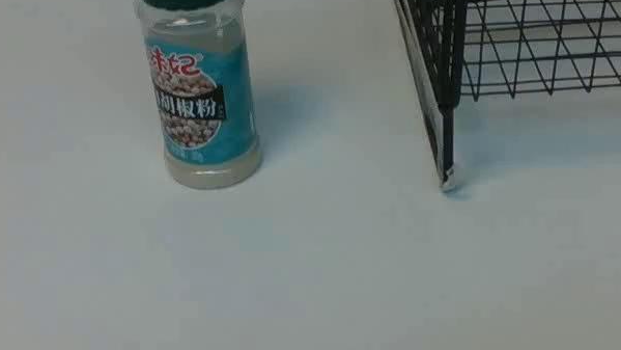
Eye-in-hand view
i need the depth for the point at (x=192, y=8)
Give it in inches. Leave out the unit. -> 12.0
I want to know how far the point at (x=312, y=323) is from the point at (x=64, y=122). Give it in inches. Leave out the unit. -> 6.0
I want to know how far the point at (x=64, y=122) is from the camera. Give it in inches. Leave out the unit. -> 15.1
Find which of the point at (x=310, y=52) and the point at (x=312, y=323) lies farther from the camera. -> point at (x=310, y=52)
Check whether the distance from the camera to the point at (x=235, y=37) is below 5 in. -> No
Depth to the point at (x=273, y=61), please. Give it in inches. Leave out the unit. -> 16.3
